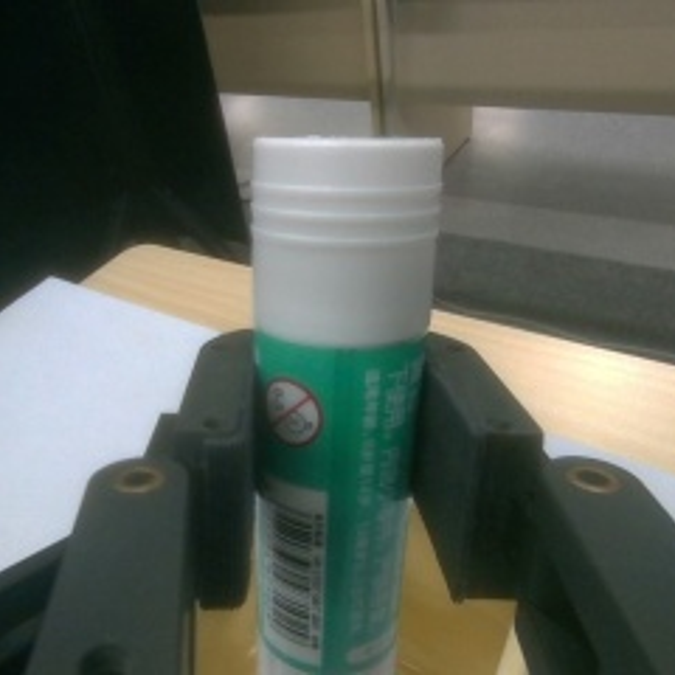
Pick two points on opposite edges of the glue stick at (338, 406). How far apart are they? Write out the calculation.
Physical span ≈ 2.2 cm
Edges: (265, 406), (414, 406)
Span in pixels = 414 - 265 = 149 px
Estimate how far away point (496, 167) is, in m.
1.952
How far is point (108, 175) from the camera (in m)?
1.157
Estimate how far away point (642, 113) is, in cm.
130.2
